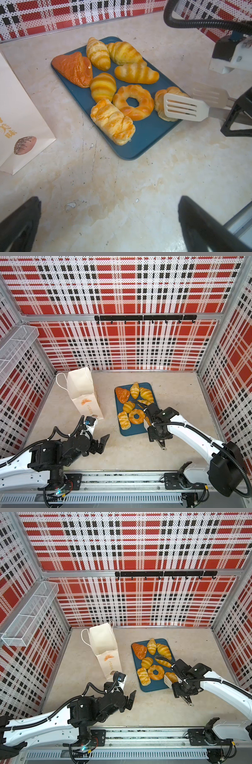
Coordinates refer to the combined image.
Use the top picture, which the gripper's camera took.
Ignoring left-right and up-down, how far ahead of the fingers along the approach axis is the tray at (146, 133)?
24.0 centimeters
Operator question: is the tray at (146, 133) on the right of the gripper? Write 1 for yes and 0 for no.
1
